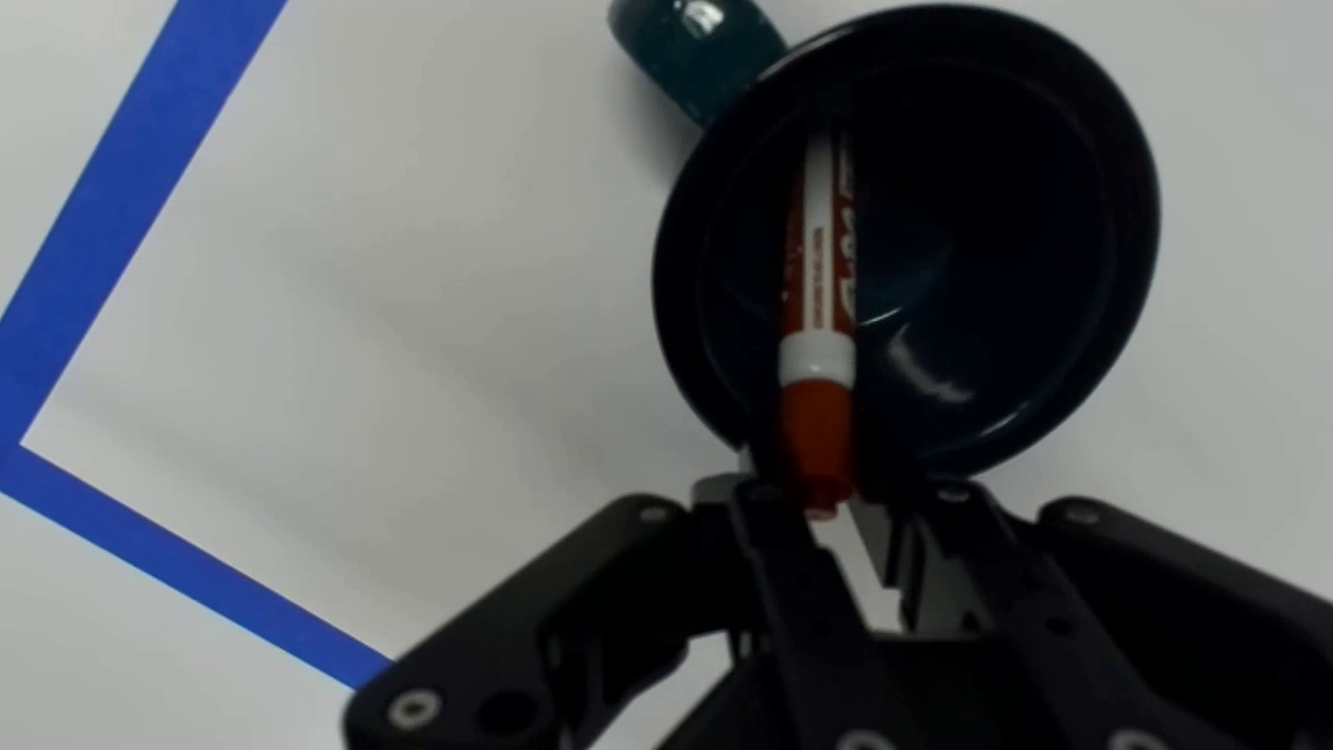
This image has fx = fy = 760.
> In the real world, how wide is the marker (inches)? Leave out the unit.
0.6
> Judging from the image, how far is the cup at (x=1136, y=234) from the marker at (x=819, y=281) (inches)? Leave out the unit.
2.6
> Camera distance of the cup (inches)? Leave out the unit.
6.4
